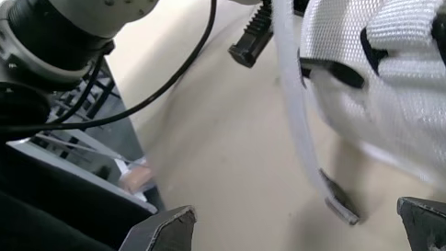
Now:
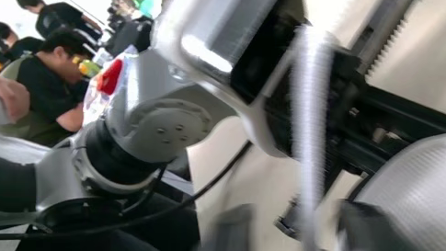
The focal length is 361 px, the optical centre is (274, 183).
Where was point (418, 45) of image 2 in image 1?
out of view
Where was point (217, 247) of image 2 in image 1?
on the gripper
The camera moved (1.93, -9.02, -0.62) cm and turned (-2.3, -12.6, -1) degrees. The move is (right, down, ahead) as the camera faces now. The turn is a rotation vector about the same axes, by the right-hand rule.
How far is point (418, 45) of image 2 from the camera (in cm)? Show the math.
In image 1: out of view, so can't triangulate
Depth ≈ 24.8 cm
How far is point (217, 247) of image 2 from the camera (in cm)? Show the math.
In image 1: it moves with the camera, so can't triangulate
Depth ≈ 7.7 cm
